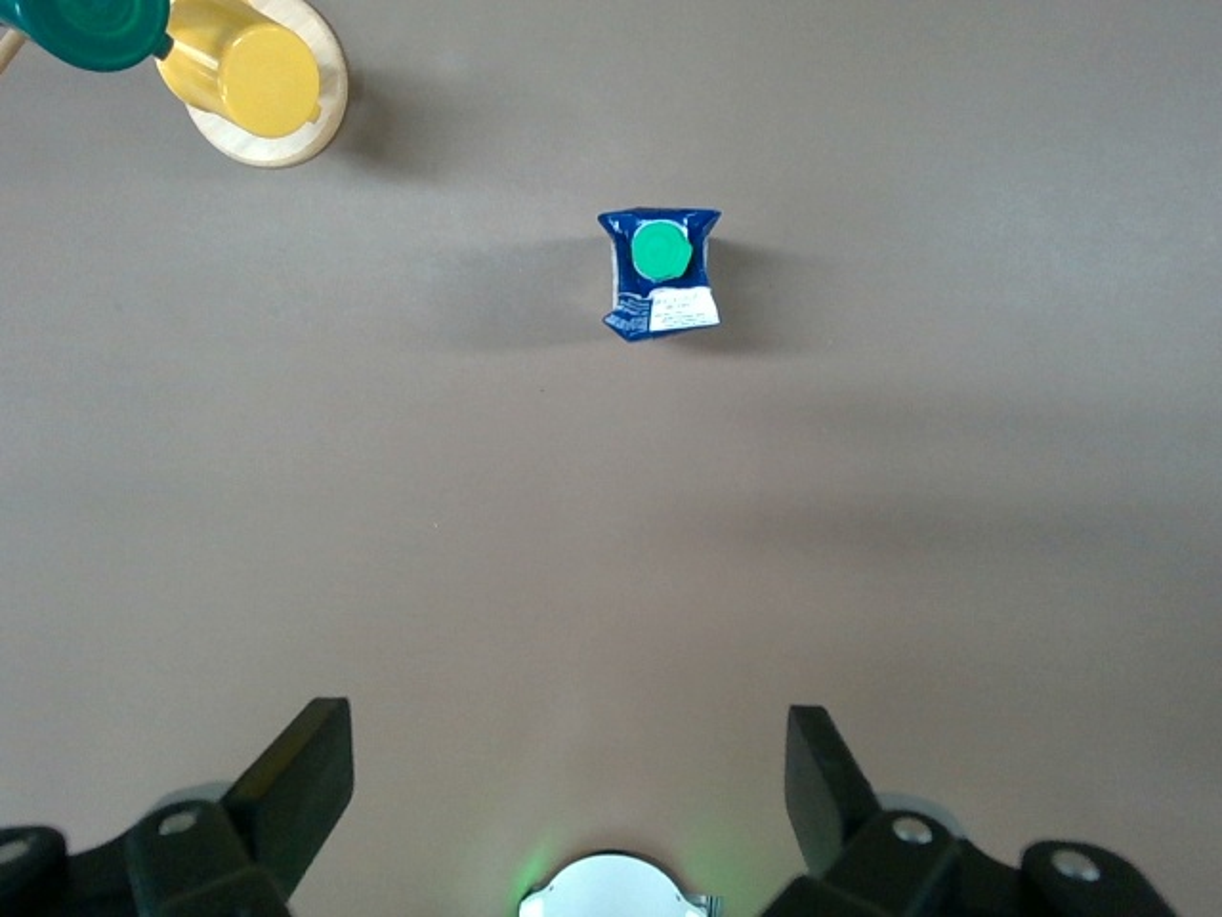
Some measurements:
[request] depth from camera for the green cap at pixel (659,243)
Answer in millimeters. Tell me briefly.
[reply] Approximately 403 mm.
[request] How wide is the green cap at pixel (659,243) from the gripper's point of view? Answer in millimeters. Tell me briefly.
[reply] Probably around 31 mm.
